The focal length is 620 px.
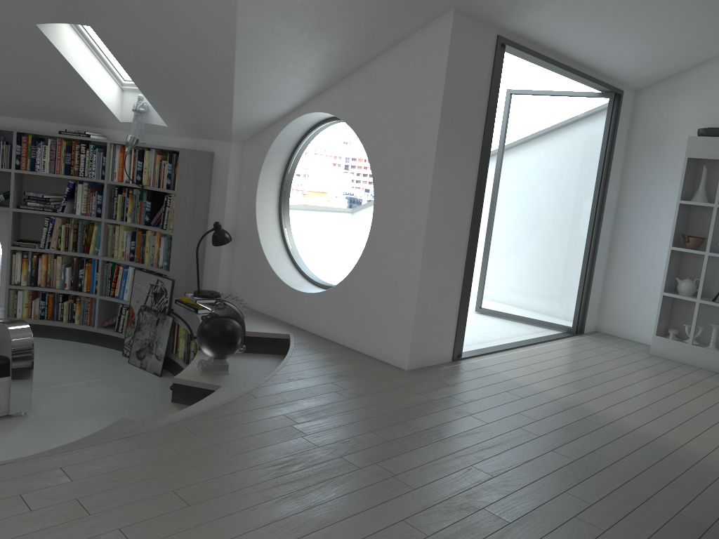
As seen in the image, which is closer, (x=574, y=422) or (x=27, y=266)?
(x=574, y=422)

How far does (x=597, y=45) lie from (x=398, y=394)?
3246 millimetres

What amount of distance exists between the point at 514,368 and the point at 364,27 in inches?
106

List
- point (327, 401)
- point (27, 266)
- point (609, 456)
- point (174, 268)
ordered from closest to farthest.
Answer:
point (609, 456), point (327, 401), point (174, 268), point (27, 266)

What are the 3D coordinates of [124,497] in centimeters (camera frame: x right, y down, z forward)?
(-89, 93, 235)

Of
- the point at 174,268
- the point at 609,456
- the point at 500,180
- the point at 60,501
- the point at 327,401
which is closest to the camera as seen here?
the point at 60,501

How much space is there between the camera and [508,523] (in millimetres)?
2484

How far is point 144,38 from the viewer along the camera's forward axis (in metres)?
4.65

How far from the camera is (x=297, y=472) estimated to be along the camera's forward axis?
8.85 feet

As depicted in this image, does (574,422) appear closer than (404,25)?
Yes

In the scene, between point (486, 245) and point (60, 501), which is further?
point (486, 245)

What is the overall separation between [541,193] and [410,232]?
950 inches

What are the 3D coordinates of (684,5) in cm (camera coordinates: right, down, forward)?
(239, -180, 458)

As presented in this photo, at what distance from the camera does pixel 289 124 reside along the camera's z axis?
17.3 ft

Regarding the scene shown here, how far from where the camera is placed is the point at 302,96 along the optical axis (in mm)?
4974

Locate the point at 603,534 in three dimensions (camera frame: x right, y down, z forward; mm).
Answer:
(975, 1134, 2487)

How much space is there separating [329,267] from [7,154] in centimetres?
1824

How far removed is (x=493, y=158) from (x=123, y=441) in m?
5.77

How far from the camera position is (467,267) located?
462cm

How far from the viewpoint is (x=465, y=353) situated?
16.2 ft

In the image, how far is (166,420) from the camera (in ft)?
11.4

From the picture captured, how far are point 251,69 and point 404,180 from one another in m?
1.33

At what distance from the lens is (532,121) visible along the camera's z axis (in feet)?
125
